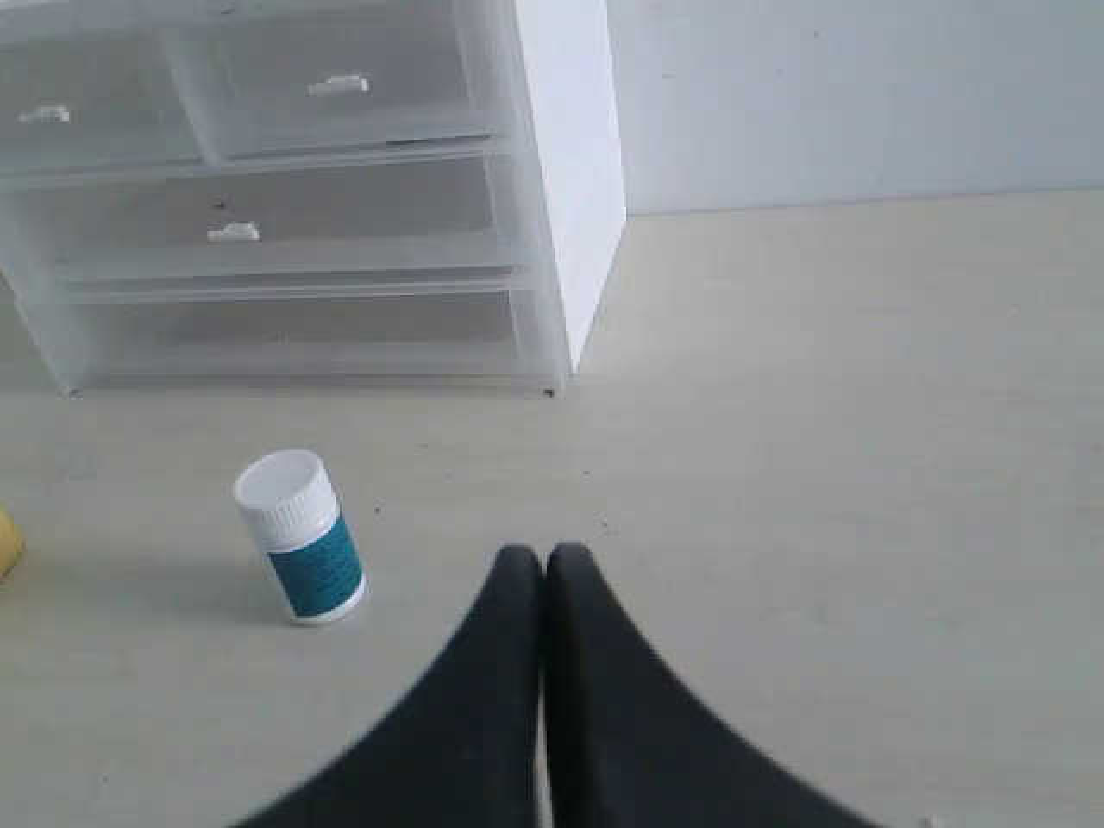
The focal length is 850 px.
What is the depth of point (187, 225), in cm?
49.4
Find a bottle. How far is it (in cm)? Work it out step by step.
Pixel: (299, 539)
Edges: (265, 455), (344, 613)
Span in the image = sqrt((344 - 265)^2 + (613 - 455)^2) = 177 px
Real span: about 7.7 cm
Depth = focal length * real span / span in the image = 850 * 7.7 / 177 = 37.0 cm
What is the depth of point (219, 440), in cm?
50.6
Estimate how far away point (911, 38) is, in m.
0.57
